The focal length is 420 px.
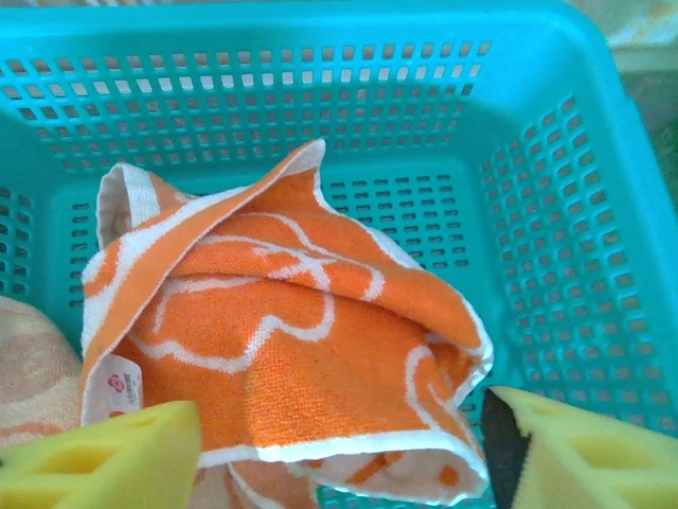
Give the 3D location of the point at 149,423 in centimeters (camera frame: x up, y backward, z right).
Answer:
(-3.2, -7.8, -3.5)

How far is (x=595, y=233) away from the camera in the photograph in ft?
0.68

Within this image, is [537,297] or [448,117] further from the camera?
[448,117]

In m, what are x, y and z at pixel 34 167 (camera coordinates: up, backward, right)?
(0.051, -0.238, -0.173)

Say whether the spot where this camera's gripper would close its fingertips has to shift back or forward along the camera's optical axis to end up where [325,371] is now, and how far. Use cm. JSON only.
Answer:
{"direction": "forward", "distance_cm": 7.3}

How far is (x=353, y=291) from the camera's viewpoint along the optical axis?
188mm

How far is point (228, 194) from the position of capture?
20.0 cm

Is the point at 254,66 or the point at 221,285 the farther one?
the point at 254,66

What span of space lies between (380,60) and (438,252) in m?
0.13

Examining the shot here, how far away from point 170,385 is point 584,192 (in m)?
0.22

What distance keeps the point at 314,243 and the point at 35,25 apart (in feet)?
0.51

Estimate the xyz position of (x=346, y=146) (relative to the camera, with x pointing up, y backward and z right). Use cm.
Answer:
(7.1, -27.4, 0.9)

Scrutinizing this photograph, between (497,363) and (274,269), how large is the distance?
0.543 feet

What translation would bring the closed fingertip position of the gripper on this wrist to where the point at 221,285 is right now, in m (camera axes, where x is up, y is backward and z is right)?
(0.022, -0.083, -0.049)

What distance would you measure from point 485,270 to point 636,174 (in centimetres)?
10.6

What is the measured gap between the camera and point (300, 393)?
156 millimetres

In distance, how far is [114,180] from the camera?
22.1 centimetres

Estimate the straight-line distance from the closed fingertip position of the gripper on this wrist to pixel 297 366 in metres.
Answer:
0.07

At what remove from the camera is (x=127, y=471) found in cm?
6.5

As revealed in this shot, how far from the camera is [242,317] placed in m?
0.17

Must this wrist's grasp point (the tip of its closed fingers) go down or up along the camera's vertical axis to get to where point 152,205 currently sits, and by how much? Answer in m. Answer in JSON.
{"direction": "up", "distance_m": 0.060}

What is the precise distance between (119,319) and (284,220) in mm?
87

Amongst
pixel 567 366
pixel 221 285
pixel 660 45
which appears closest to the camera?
pixel 221 285

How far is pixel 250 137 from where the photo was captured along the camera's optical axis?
9.99 inches

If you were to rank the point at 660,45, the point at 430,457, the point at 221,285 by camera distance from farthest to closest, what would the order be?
the point at 660,45 → the point at 430,457 → the point at 221,285

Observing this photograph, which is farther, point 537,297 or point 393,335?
point 537,297

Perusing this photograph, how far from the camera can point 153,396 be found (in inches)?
6.83
